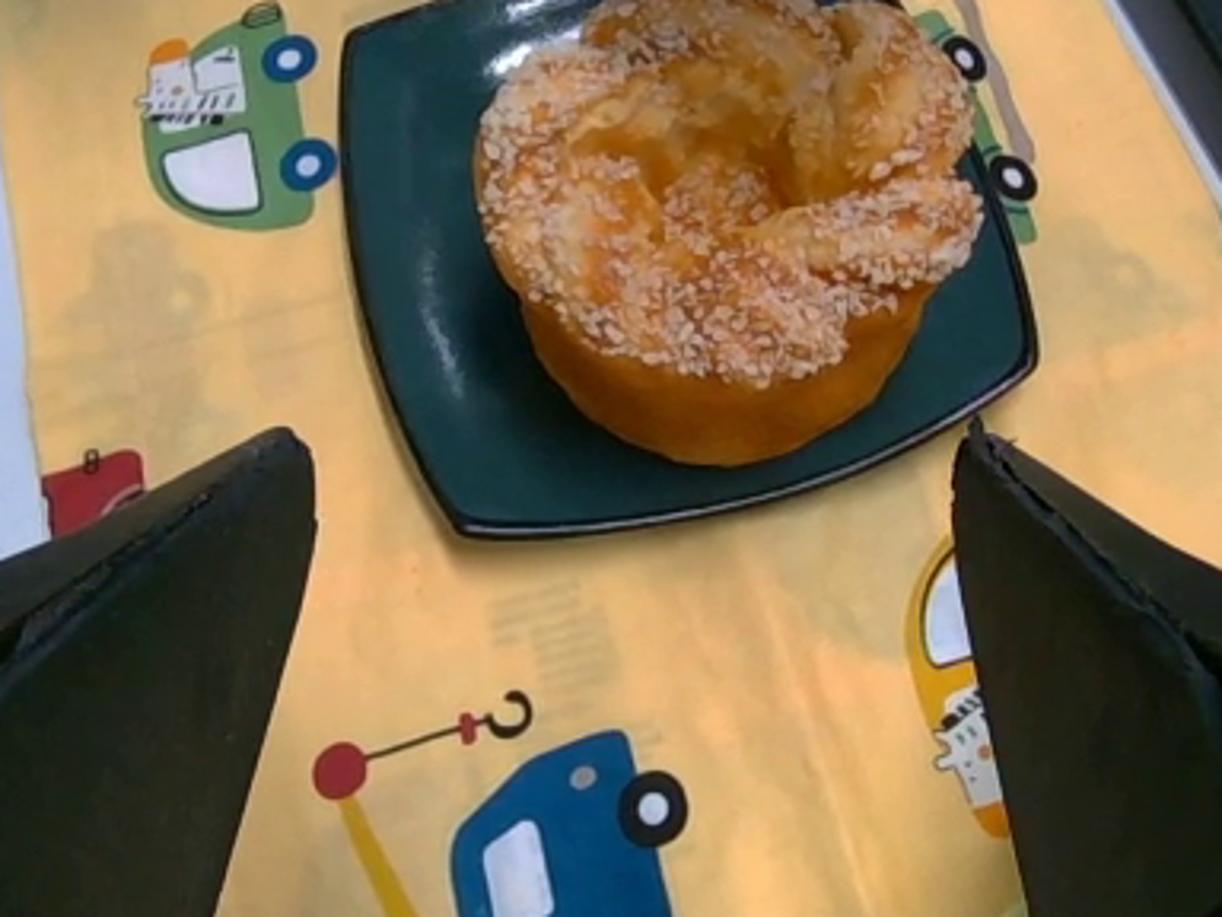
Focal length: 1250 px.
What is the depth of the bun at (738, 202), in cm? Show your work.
Real size ≈ 12.2 cm
Edges: (598, 7), (877, 394)
Size in the image = √((877 − 598)² + (394 − 7)²) = 477 px
Distance = focal length × real size ÷ size in the image = 1250 × 12.2 ÷ 477 = 32.0 cm
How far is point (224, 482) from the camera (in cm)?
12.0
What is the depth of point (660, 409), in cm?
30.0
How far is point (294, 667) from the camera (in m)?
0.331
